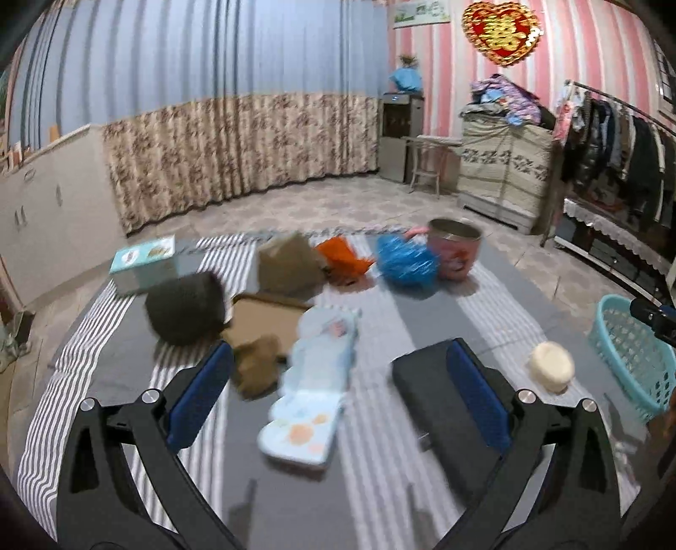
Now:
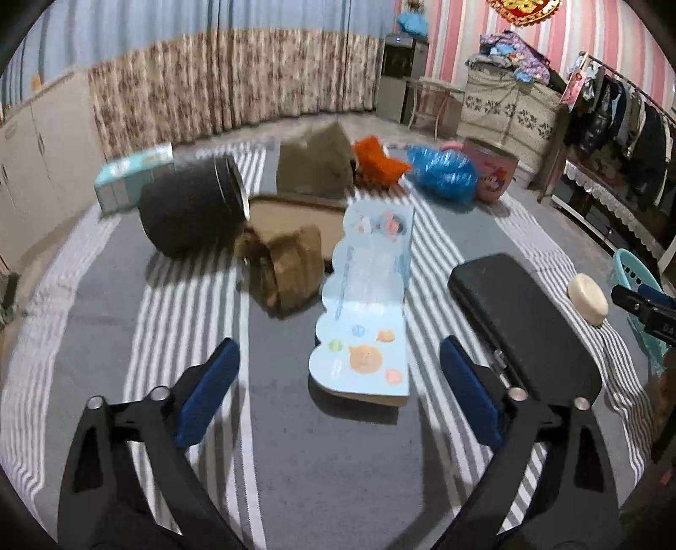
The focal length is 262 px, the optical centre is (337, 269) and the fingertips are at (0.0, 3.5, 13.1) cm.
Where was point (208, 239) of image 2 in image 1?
[200, 332]
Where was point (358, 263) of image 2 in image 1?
[309, 359]
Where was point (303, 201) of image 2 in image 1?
[275, 301]
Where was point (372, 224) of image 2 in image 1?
[321, 328]
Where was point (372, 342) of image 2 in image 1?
[309, 423]
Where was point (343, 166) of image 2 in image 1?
[309, 269]
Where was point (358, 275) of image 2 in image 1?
[308, 369]
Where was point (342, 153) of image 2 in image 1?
[306, 260]
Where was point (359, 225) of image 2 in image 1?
[311, 329]
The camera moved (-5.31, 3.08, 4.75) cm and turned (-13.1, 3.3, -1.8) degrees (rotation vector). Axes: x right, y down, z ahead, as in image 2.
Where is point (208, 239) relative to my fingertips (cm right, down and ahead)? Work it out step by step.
Match in image 1: (200, 332)
Lens distortion: too large to triangulate
Depth by eye ≈ 17.4 cm
Right of the camera ≈ -9.5 cm
Down from the camera ≈ -2.2 cm
From the fingertips = (right, down, depth) − fingertips = (-9.5, -2.2, 17.4) − (0.0, 3.5, 13.1) = (-9.5, -5.7, 4.3) cm
Is that point where the fingertips would close? no
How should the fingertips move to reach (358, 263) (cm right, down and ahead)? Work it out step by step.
Match in image 1: (309, 359)
Lens distortion: small
Corrected for the turn = (309, 359) rotated by (13.1, -3.3, 1.8) degrees = (294, 295)
Parallax in x = 294 − 358 = -64 px
Pixels from centre = 294 − 337 = -43 px
Depth = (focal length × move right − pixels from centre × move ahead) / parallax = (262 × (-5.31) − (-43) × 4.75) / (-64) = (-1391.22 − (-204.25)) / (-64) = -1186.97 / (-64) = 18.5 cm
Right of the camera = (x − centre x) × depth / focal length = (358 − 337) × 18.5 / 262 = 1.5 cm
Down from the camera = (y − centre y) × depth / focal length = (263 − 269) × 18.5 / 262 = -0.4 cm
From the fingertips = (right, down, depth) − fingertips = (1.5, -0.4, 18.5) − (0.0, 3.5, 13.1) = (1.5, -3.9, 5.4) cm
Is that point where the fingertips would close? no
